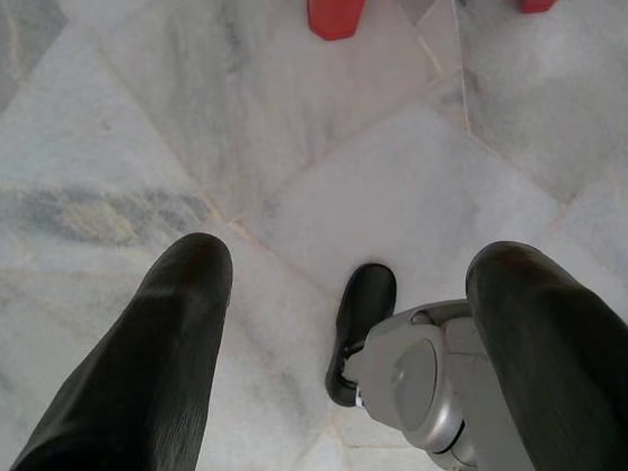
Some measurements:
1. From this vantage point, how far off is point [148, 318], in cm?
7
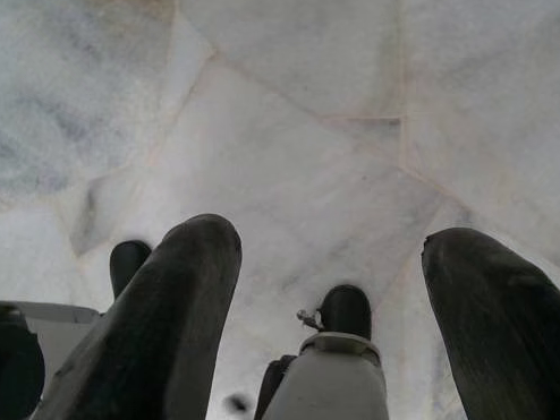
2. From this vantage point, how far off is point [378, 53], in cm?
63
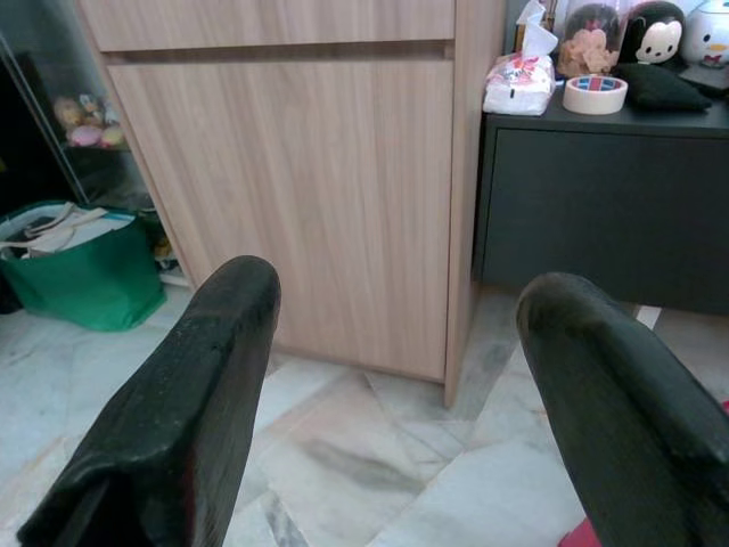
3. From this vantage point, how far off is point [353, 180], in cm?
69
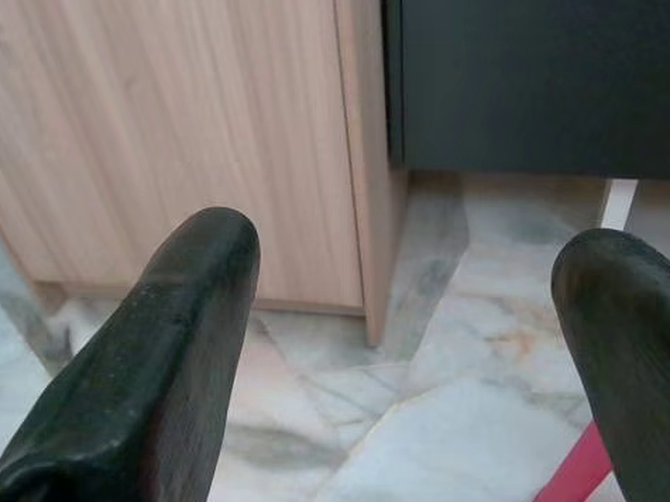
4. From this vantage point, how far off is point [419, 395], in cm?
82
